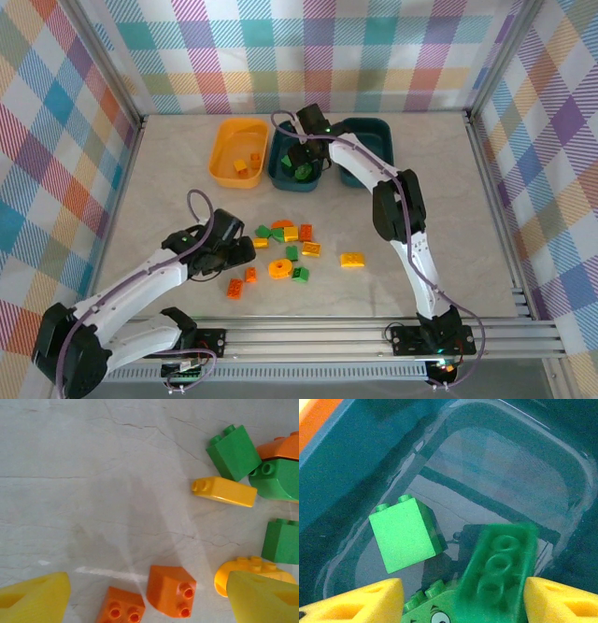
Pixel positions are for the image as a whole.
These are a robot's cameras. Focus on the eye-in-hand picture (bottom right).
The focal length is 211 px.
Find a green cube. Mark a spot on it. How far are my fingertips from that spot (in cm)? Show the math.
Where the fingertips would meet: pixel (463, 589), depth ~ 9.3 cm
Green cube: pixel (403, 533), depth ~ 12.9 cm
Forward = object depth - fingertip depth = 12.9 - 9.3 = 3.6 cm
Right of the fingertips ~ -3.6 cm
Down from the fingertips ~ -2.1 cm
Distance = sqrt(forward**2 + right**2 + down**2) = sqrt(3.6**2 + (-3.6)**2 + (-2.1)**2) = 5.5 cm
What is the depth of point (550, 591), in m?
0.07
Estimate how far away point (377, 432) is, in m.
0.13
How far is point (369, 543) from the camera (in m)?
0.16
